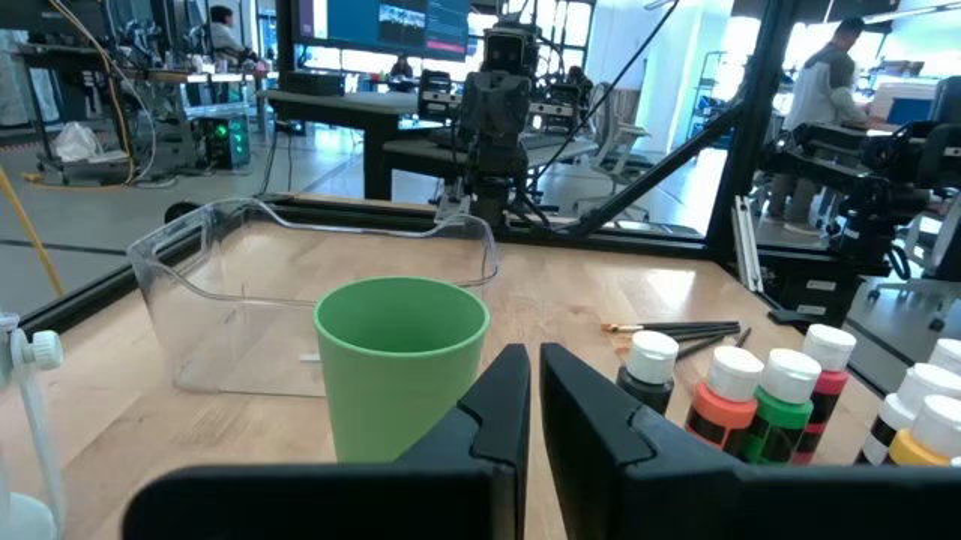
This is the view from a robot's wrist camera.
Query: Is the green cup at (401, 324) inside 10 inches of the manipulator's finger tips? True or false?
Result: true
